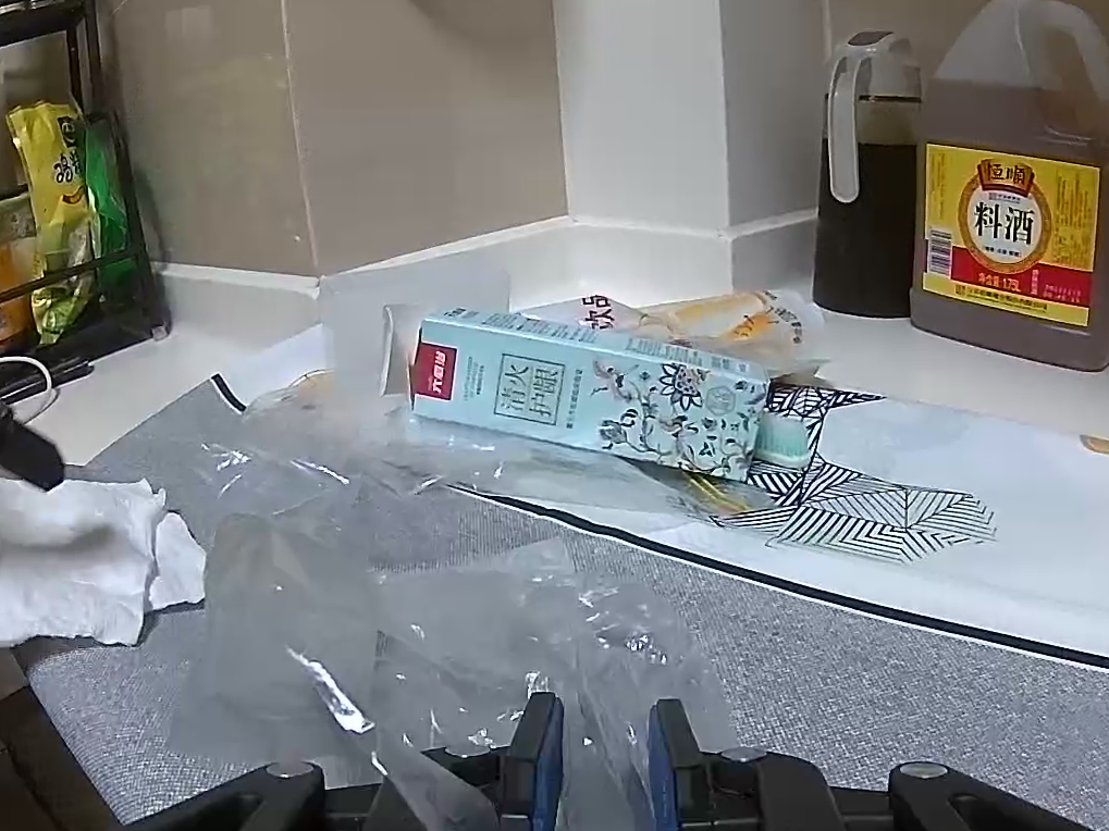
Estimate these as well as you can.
(1) In this photo, which way should my eyes move to go from the snack wrapper to the cooking wine jug @ x=1011, y=181, left or right?
Solution: Right
(2) Is the snack wrapper's center x pixel coordinate greater than the cooking wine jug @ x=1011, y=181's?
Solution: No
(3) If this photo were rotated 180 degrees, which would then sit nearer the top edge, the snack wrapper or the cooking wine jug @ x=1011, y=181?
Solution: The snack wrapper
